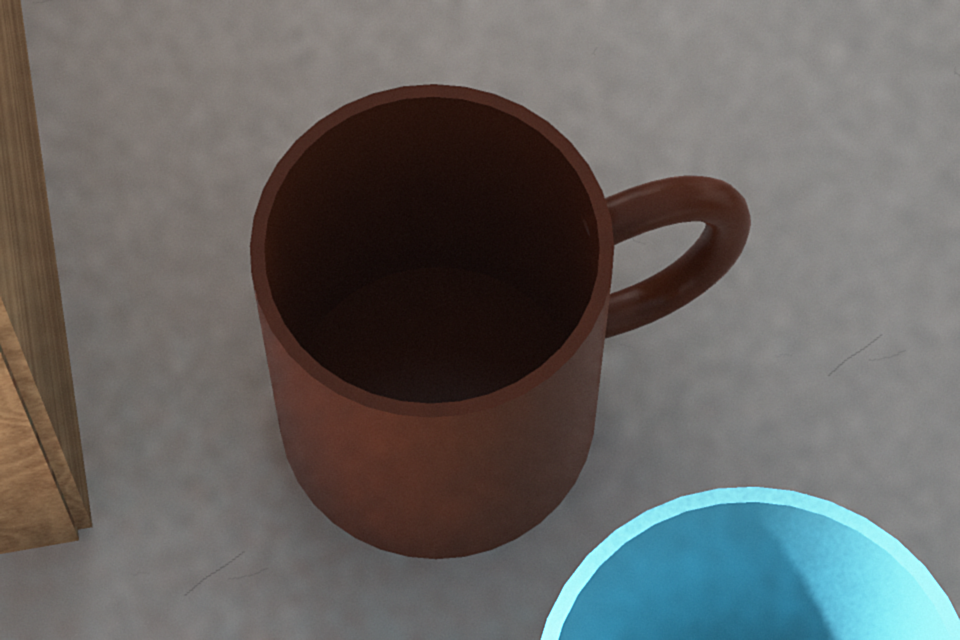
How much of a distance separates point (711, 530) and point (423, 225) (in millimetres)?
136

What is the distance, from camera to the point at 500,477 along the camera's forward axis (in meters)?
0.60

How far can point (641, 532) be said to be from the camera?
530mm

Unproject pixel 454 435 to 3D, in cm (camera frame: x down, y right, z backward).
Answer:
(2.4, -0.5, -57.2)

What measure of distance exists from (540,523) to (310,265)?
81 millimetres

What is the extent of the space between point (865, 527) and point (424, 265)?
0.17 m

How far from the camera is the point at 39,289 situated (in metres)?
0.61

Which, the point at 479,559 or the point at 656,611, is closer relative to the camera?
the point at 656,611

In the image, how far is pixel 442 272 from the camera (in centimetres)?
67.1

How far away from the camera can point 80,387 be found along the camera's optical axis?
2.179 feet

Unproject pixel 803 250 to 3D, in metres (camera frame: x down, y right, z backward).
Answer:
(-0.017, 0.078, -0.678)

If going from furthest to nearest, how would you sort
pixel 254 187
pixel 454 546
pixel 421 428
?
1. pixel 254 187
2. pixel 454 546
3. pixel 421 428

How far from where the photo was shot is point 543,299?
66.2 cm

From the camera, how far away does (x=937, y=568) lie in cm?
64.8

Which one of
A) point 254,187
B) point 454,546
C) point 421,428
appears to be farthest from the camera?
point 254,187

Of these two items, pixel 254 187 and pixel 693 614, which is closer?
pixel 693 614

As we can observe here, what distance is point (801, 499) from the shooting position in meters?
0.53

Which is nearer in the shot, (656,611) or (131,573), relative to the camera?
(656,611)

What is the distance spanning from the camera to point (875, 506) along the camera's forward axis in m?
0.65

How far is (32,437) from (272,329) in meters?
0.06

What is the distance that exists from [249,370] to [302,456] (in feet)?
0.15

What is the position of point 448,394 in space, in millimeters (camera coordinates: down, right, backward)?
(18, -7, -659)

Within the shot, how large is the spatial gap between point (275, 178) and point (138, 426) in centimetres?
10.3
